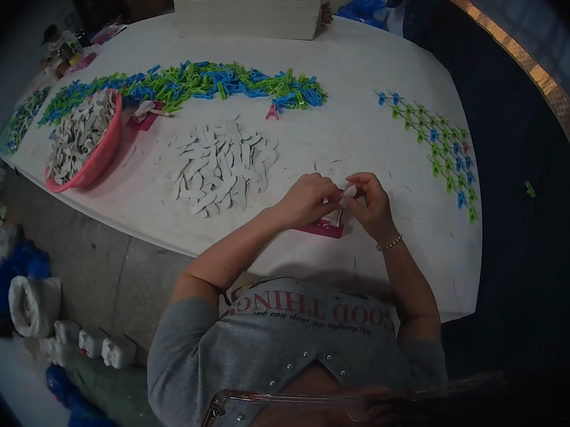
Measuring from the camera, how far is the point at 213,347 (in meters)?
0.194

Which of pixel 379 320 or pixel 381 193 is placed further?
pixel 381 193

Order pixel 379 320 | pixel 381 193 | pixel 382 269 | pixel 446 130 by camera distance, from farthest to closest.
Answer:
pixel 446 130 → pixel 382 269 → pixel 381 193 → pixel 379 320

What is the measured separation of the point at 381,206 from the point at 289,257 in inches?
7.83

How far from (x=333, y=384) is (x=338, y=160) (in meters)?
0.446

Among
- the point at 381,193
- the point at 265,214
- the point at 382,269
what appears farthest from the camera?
the point at 382,269

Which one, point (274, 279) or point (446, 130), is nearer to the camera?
point (274, 279)

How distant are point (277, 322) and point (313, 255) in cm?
21.0

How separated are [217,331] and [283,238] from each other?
241mm

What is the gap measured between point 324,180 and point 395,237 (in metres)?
0.157

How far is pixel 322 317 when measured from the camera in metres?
0.250

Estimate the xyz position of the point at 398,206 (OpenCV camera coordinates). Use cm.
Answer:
(26.5, -1.7, 46.7)

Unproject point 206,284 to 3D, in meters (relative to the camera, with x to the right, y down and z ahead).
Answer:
(-0.130, 0.118, 0.334)

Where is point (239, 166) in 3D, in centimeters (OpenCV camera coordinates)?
(-9.7, -10.1, 46.0)

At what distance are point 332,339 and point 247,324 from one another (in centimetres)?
10.3

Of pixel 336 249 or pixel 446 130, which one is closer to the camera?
pixel 336 249

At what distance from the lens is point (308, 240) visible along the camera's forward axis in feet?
1.419

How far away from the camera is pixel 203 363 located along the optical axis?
0.169 m

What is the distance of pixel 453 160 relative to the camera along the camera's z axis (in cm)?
50.4

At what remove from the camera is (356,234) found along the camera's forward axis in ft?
1.472

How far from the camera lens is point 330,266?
424 mm

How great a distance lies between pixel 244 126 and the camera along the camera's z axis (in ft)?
1.654

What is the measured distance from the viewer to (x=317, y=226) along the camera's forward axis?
411 mm
